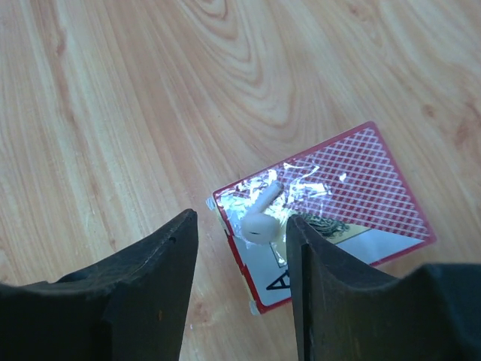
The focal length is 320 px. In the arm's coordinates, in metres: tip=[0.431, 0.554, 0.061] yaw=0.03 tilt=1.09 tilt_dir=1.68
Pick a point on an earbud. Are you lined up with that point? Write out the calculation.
Earbud: pixel (260, 225)
Spot straight below the gripper: (246, 220)
Error right in the image ≈ 0.007 m
Error up in the image ≈ -0.003 m
Image right, in the arm's axes = (cos(yaw), sin(yaw)) = (cos(0.03), sin(0.03)) = (1.000, 0.030)
Image up, in the arm's axes = (-sin(yaw), cos(yaw)) = (-0.030, 1.000)
Move = error right × image right + error up × image up = 0.007 × (1.000, 0.030) + (-0.003) × (-0.030, 1.000) = (0.007, -0.003) m
Goal = tip + move = (0.431, 0.554) + (0.007, -0.003) = (0.438, 0.551) m
Distance to move = √(0.007² + (-0.003)²) = 0.008 m
Lined up (within 0.02 m)? 0.008 < 0.02, so yes
